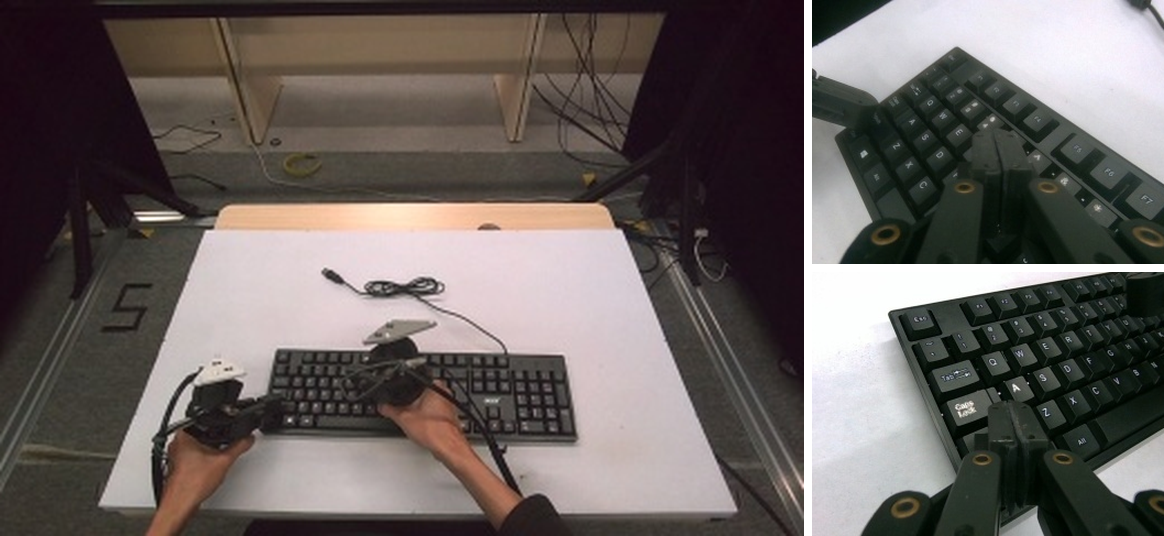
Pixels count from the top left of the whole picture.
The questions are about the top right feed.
how far between the keyboard at (1078, 160) and the point at (1015, 71)
In m, please.
0.105 m

Along the viewing direction, how far away is the keyboard at (1078, 160) (m)?
0.129 m

Quick sanity check: the point at (960, 64) more than 0.08 m out from the camera?
yes

The point at (1072, 188) vs the point at (1015, 71), which is nearer the lens?
the point at (1072, 188)

